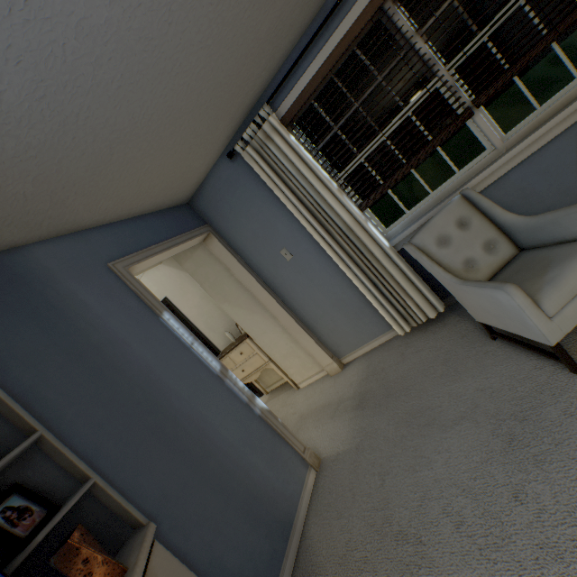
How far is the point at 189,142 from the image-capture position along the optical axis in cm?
221

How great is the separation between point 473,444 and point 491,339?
30.7 inches

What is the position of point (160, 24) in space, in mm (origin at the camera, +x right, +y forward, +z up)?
(-566, 1279, 1169)

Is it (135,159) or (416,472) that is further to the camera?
(135,159)

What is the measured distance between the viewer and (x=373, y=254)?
8.19 feet

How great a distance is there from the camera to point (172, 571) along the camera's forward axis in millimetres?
1192

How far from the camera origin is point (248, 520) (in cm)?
171

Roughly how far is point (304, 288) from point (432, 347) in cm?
133

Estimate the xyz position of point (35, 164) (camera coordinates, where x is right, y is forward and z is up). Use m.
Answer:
(-1.20, 1.36, 0.59)

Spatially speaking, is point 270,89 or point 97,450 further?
point 270,89

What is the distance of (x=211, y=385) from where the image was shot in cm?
205

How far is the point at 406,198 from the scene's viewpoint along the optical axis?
35.1 feet

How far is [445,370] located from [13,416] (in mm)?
2447

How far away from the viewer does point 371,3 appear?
6.55 ft

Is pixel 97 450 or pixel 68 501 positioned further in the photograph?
pixel 97 450

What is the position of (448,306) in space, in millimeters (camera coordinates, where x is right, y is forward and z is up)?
(1490, 2686, -164)

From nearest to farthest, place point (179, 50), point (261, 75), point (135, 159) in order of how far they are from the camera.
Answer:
point (179, 50) < point (135, 159) < point (261, 75)

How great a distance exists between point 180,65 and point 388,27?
1589mm

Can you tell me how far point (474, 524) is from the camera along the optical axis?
1.23m

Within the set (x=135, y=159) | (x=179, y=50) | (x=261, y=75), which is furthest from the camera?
(x=261, y=75)

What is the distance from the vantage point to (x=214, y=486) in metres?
1.69

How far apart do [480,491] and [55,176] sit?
2585 millimetres

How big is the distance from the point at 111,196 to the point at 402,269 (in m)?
2.31
